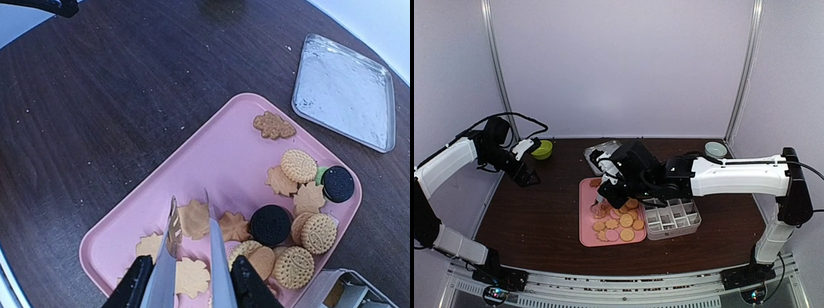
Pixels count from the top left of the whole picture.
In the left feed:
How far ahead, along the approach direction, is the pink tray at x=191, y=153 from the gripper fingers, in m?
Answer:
0.210
